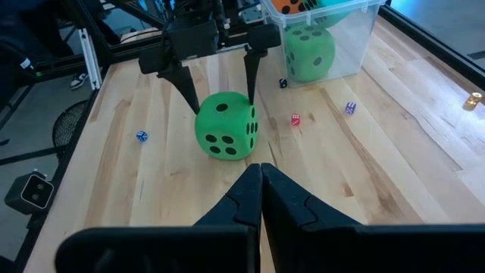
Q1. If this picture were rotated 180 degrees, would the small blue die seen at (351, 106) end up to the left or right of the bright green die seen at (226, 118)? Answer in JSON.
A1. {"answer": "left"}

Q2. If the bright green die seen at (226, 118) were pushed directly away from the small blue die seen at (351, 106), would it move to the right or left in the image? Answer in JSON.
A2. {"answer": "left"}

